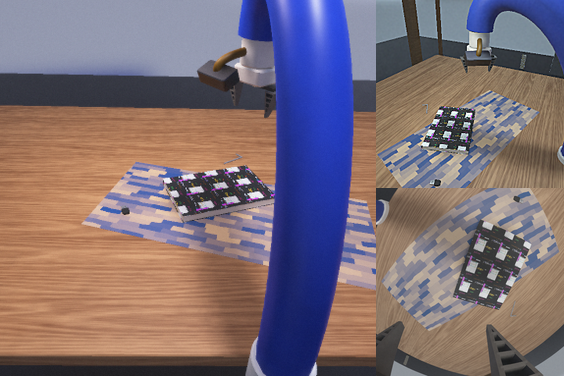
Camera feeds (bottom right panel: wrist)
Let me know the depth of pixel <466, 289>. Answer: 32.0 cm
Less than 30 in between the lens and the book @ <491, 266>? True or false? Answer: true
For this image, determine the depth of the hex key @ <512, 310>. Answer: 37.2 cm
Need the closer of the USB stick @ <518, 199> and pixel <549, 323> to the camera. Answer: the USB stick @ <518, 199>
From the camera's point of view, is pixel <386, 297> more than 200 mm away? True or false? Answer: true
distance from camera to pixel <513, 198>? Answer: 23.0 cm
